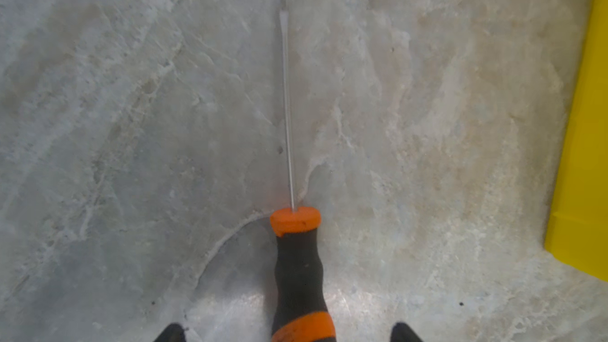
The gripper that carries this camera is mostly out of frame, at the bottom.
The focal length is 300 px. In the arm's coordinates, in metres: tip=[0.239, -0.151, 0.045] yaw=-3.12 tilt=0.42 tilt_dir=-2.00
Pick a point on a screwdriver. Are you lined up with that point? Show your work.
Screwdriver: pixel (300, 300)
Where the gripper would land: (274, 298)
Offset right in the image ≈ 0.009 m
Offset up in the image ≈ 0.001 m
Image right, in the arm's axes = (cos(yaw), sin(yaw)) = (cos(-3.12), sin(-3.12)) = (-1.000, -0.022)
Image up, in the arm's axes = (-sin(yaw), cos(yaw)) = (0.022, -1.000)
Move = offset right * image right + offset up * image up = 0.009 * (-1.000, -0.022) + 0.001 * (0.022, -1.000) = (-0.009, -0.001) m
New position = tip + move = (0.239, -0.151) + (-0.009, -0.001) = (0.230, -0.152) m
Length of the move = sqrt((-0.009)^2 + (-0.001)^2) = 0.009 m
Lined up (within 0.02 m)? 0.009 < 0.02, so yes
